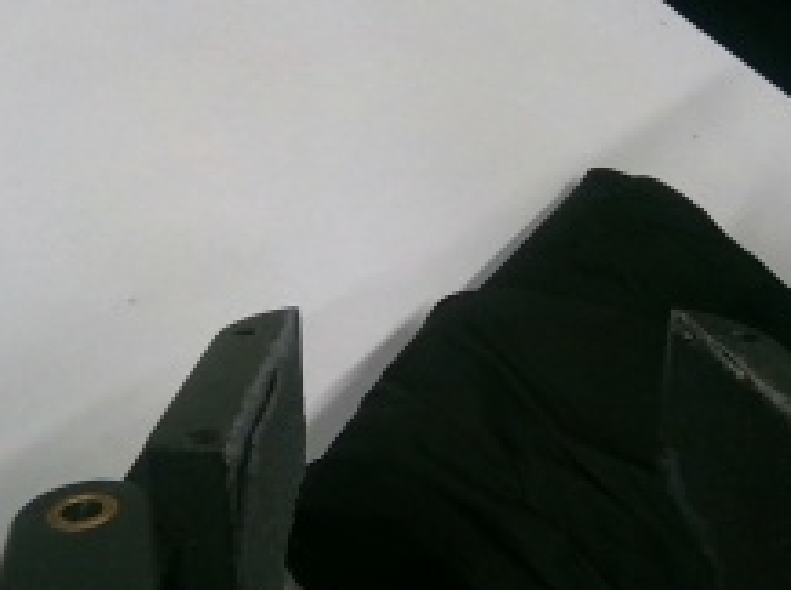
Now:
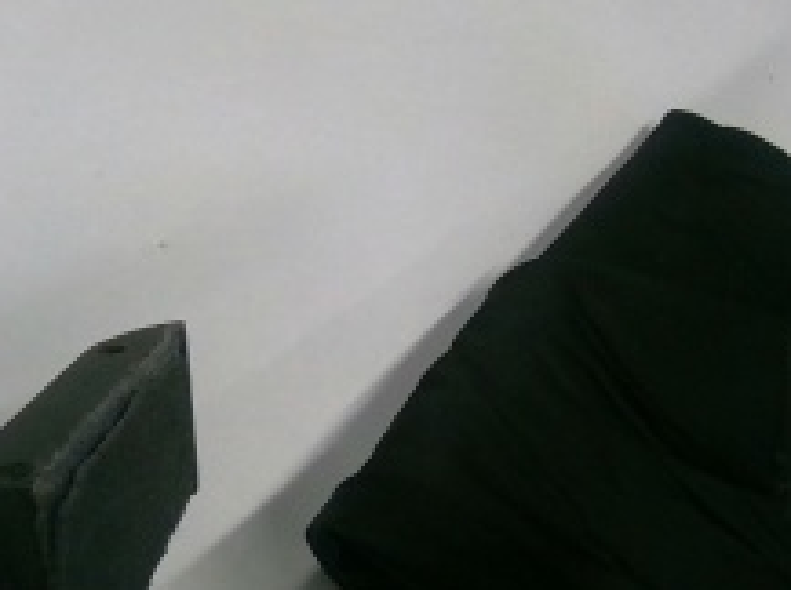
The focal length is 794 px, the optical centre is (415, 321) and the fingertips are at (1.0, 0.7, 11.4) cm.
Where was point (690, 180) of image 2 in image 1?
[604, 226]
